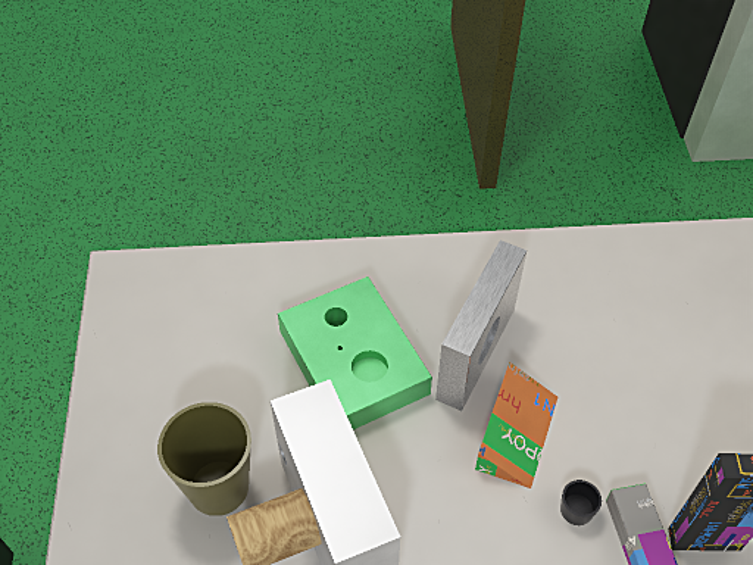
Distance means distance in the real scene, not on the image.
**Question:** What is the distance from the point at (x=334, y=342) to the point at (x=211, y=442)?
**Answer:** ~134 millimetres

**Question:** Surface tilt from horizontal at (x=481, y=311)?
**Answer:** ~0 deg

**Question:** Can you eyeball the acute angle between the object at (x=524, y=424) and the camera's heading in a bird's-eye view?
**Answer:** ~20 deg

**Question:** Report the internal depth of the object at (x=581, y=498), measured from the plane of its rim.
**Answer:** ~18 millimetres

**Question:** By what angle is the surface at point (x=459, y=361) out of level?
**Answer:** ~89 deg

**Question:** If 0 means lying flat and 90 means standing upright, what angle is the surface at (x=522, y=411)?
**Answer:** ~33 deg

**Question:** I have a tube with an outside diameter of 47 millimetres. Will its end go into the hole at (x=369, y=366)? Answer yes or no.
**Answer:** No

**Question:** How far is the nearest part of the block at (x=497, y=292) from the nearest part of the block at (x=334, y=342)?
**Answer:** ~6 millimetres

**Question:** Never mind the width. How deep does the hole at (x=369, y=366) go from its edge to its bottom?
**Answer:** ~12 millimetres

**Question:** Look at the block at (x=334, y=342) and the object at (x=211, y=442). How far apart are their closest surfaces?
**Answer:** ~75 millimetres

